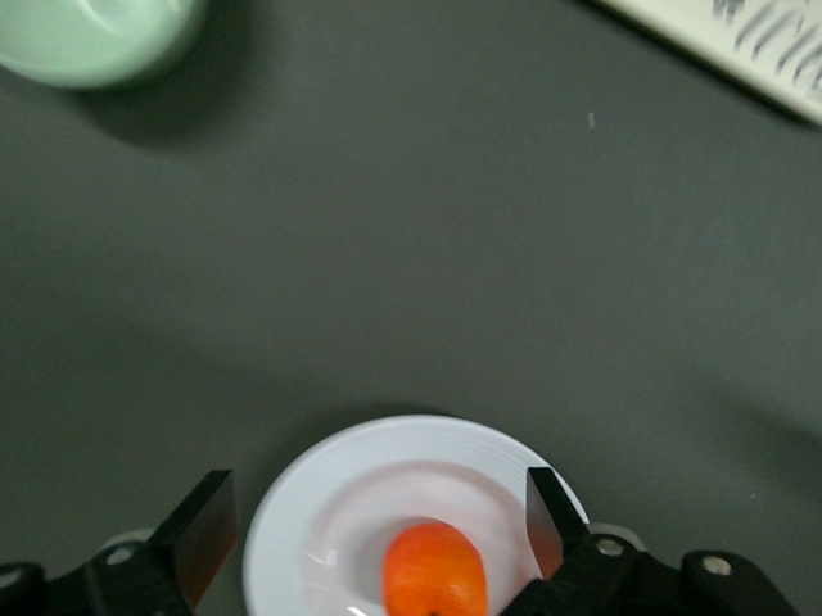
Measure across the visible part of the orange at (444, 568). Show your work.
Physical span ≈ 5.9 cm
Opposite edges: (383, 568), (482, 568)
Apparent span = 482 - 383 = 99 px
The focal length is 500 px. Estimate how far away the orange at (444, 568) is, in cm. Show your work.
Depth = focal length × physical span / apparent span = 500 × 5.9 / 99 = 29.8 cm
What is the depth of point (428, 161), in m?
0.304
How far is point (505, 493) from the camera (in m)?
0.315
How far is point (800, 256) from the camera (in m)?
0.310
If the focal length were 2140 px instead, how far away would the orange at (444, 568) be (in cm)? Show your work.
Depth = focal length × physical span / apparent span = 2140 × 5.9 / 99 = 127.5 cm
